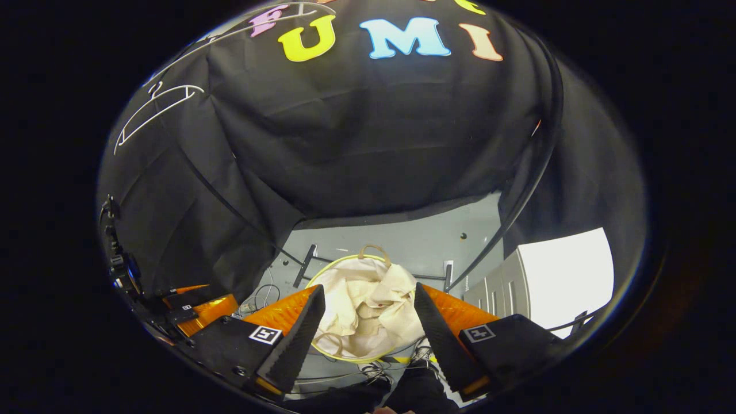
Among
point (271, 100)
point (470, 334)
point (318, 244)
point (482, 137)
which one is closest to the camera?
point (470, 334)

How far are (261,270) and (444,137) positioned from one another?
4.658ft

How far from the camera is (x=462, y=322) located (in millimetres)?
76

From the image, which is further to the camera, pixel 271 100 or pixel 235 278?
pixel 235 278

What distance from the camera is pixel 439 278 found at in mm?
924

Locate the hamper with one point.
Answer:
(337, 263)

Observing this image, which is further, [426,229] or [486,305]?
[426,229]

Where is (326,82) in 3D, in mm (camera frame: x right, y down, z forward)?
(-181, -617, 575)

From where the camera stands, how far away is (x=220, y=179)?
71.5cm

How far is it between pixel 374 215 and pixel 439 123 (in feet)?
2.604

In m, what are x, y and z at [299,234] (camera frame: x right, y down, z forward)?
(-0.487, 0.186, 1.204)

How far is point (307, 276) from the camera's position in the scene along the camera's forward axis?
994mm

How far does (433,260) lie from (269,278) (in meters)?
1.044

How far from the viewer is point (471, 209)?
119.4 centimetres

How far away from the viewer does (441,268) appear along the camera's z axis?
3.227ft

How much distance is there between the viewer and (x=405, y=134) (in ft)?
2.558

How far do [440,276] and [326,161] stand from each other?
96.0 centimetres

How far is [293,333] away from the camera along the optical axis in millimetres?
68

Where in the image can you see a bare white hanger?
(155,106)
